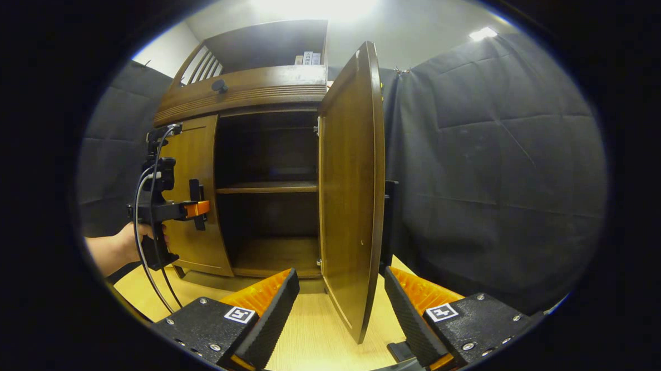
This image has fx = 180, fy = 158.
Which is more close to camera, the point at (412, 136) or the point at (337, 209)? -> the point at (337, 209)
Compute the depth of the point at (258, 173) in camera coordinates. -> 675 mm
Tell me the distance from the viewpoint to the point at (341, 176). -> 258 mm
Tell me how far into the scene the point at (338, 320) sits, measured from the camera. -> 335 mm
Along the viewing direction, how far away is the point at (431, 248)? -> 696 mm
